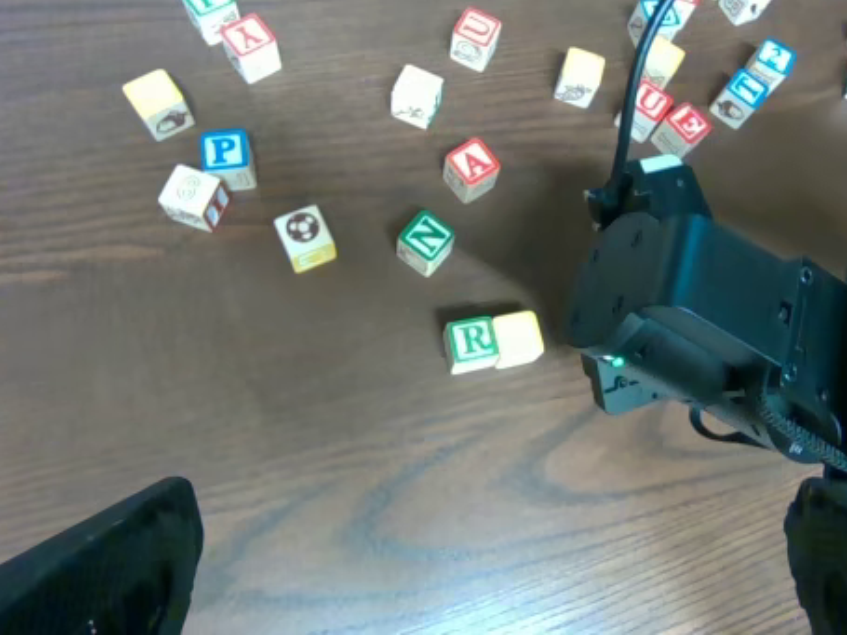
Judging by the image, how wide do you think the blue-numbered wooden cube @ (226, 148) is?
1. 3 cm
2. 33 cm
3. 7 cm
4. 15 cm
1
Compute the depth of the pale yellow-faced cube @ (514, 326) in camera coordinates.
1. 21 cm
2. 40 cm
2
